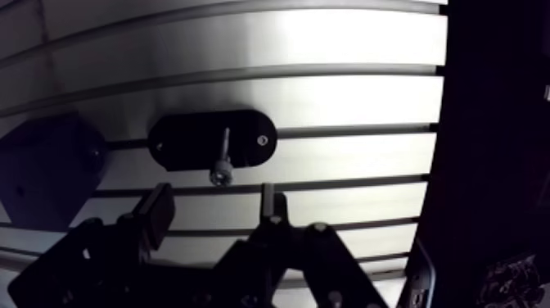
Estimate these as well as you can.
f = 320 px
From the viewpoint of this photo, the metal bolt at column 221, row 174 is 20 cm away.
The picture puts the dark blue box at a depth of 20 cm.
